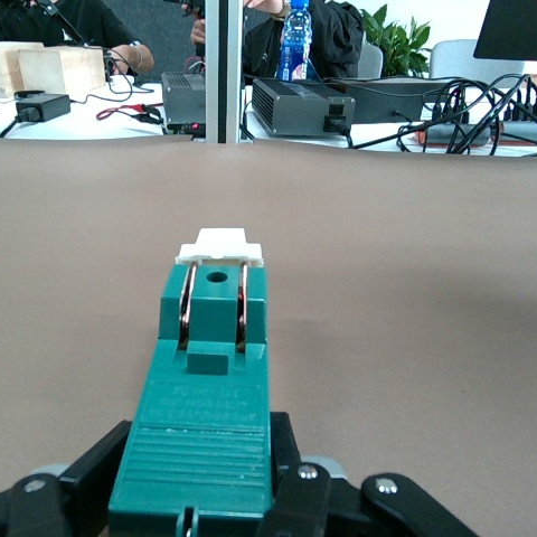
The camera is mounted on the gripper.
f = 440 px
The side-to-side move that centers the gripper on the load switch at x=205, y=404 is 0.3 centimeters to the right.
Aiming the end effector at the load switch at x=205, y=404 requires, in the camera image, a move up.
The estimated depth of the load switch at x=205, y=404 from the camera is 13.7 centimeters.
